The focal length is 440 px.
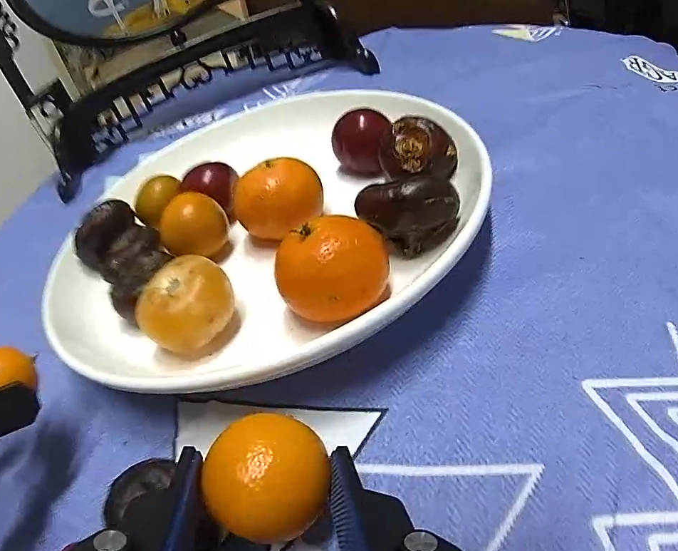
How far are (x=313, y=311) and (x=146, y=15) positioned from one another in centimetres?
45.8

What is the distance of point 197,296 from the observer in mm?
171

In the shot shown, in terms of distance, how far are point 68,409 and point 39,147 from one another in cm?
144.3

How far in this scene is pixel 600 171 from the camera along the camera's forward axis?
233mm

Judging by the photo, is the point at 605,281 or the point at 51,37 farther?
the point at 51,37

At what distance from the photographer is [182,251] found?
22.1 cm

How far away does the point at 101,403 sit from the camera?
185 mm

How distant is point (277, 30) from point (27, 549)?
21.75 inches

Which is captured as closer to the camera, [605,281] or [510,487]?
[510,487]

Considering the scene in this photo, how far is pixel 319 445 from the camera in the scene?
4.54 inches

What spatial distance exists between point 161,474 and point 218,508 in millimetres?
38

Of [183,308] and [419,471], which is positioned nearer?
[419,471]

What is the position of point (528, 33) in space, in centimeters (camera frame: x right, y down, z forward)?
(27.1, -34.1, 50.1)

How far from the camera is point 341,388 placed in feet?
0.542

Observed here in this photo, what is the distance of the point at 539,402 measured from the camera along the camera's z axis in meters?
0.141

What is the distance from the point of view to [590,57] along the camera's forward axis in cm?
38.8

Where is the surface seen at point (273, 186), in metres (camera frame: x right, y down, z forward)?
(-0.031, -0.044, 0.212)
